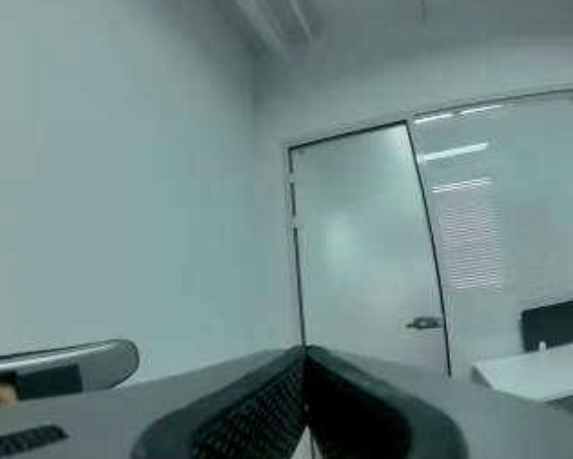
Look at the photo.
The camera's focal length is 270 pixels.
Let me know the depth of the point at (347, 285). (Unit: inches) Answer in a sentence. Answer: From the viewpoint of this photo, the point at (347, 285) is 67.3 in away.
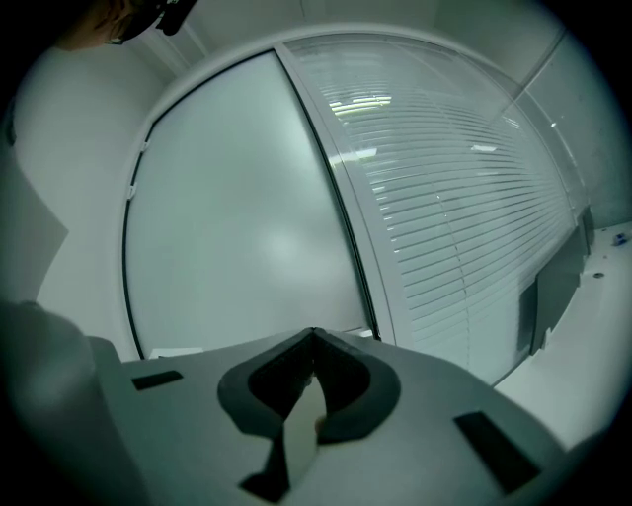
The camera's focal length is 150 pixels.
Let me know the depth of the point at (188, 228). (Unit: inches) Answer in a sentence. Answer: From the viewpoint of this photo, the point at (188, 228) is 13.0 in away.
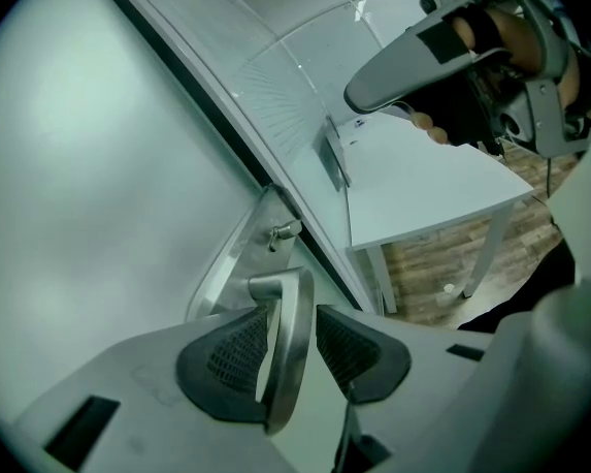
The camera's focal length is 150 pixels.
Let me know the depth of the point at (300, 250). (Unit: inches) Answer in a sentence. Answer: From the viewpoint of this photo, the point at (300, 250) is 10.1 in away.
